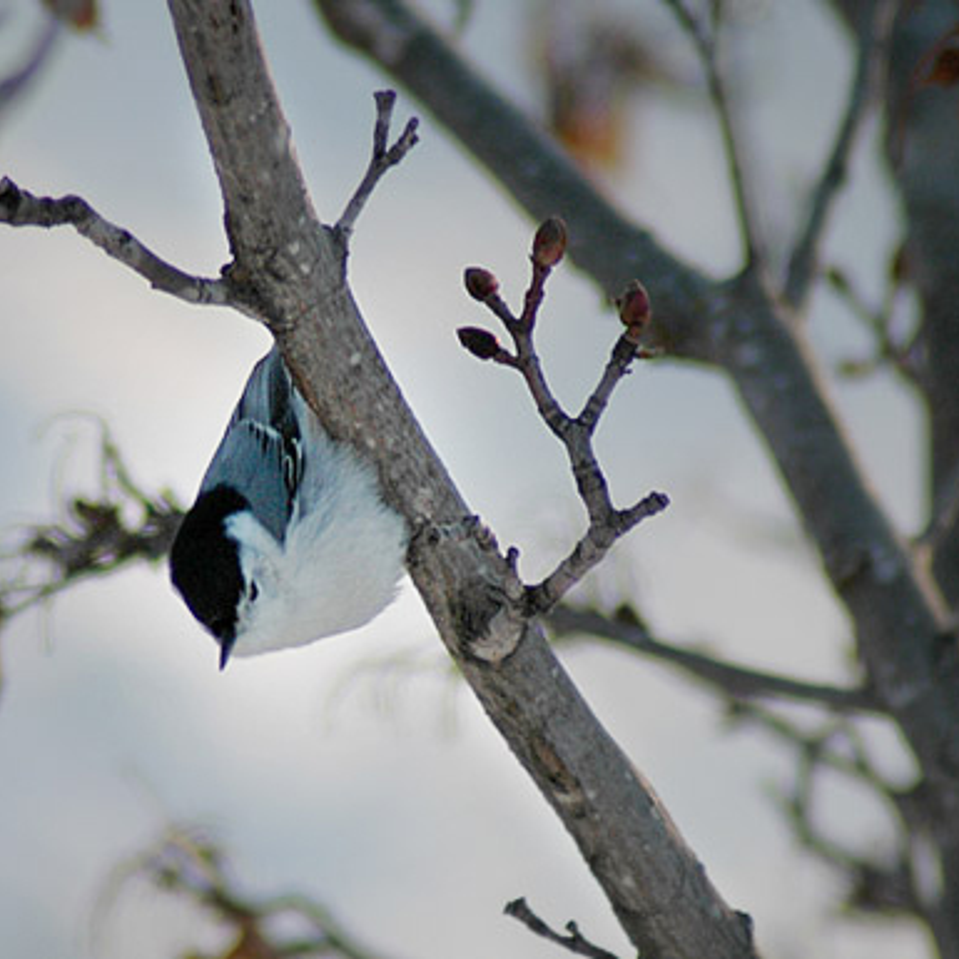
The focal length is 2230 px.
camera to the bird at (285, 529) distance pls
Give it in meters. Reply in plain English. -> Measured from the camera, the bird at (285, 529) is 0.810 m away.
camera to the point at (340, 412) distance pls
Give it in meters. Reply in plain English. -> Measured from the camera, the point at (340, 412) is 0.683 m away.
camera to the branch fork at (554, 412) distance pls
Give it in meters. Reply in plain English. -> Measured from the camera, the branch fork at (554, 412) is 0.640 m away.
camera to the point at (384, 8) distance pls
Give it in meters. Reply in plain English. -> Measured from the camera, the point at (384, 8) is 0.981 m away.
camera to the point at (828, 454) distance pls
Give it in meters. Reply in plain English. -> Measured from the camera, the point at (828, 454) is 0.880 m away.
camera to the point at (940, 414) distance pls
Give it in meters. Reply in plain English. -> Measured from the camera, the point at (940, 414) is 1.051 m away.
